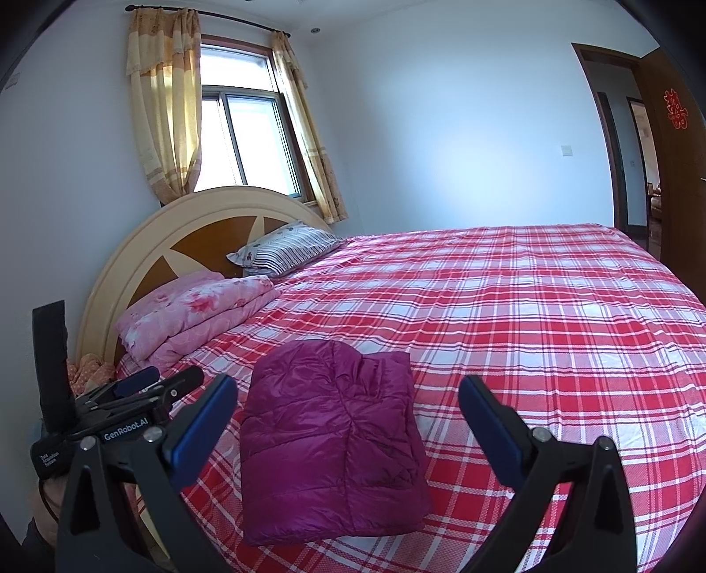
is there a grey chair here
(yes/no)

No.

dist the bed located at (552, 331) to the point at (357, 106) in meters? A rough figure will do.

About 2.5 m.

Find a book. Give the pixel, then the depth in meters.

No book visible.

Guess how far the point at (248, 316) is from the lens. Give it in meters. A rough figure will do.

About 0.9 m.

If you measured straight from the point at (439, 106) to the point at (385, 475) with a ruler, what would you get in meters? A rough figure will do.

About 2.5 m.

